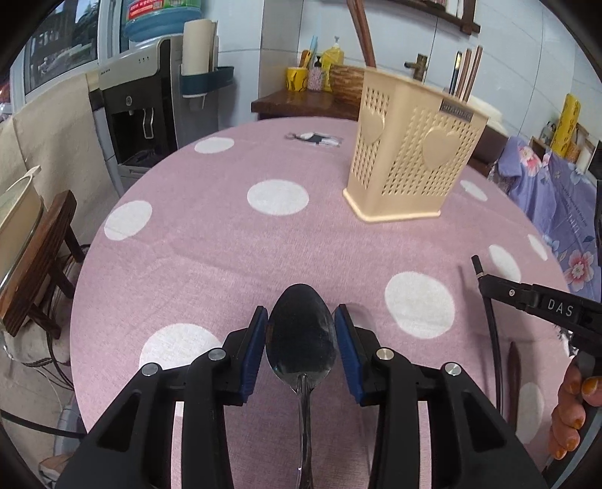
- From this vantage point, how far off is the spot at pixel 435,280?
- 19.4 cm.
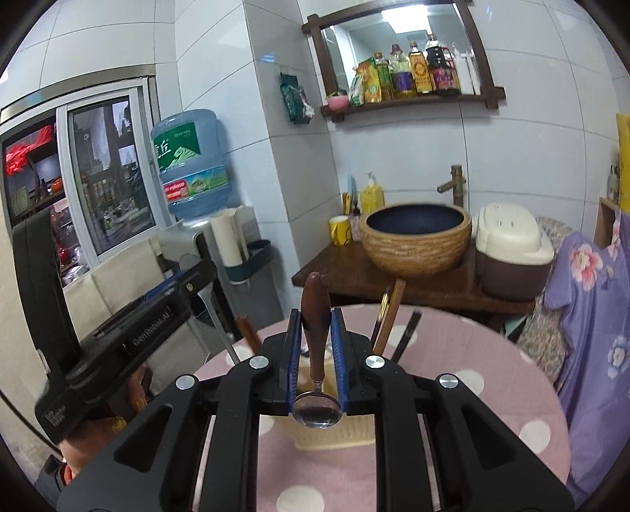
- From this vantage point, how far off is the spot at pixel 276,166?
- 75.0 cm.
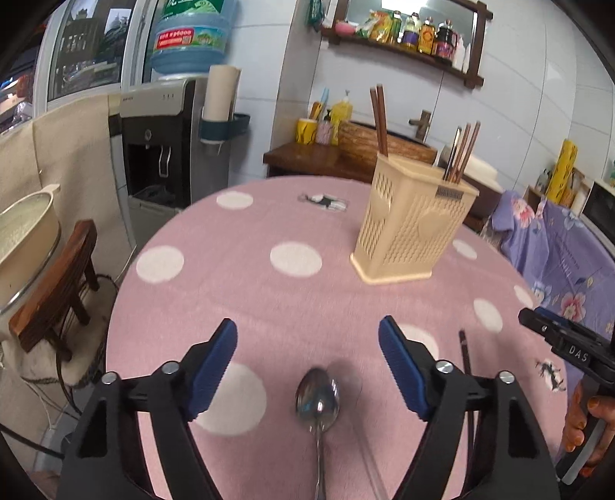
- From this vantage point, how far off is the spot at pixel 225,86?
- 47.1 cm.
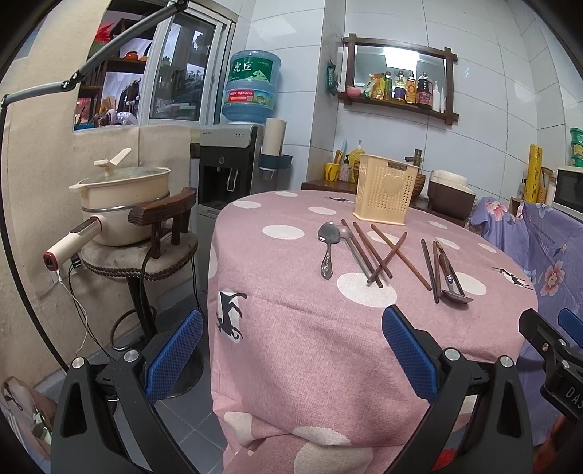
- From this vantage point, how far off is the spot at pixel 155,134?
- 74.0 cm.
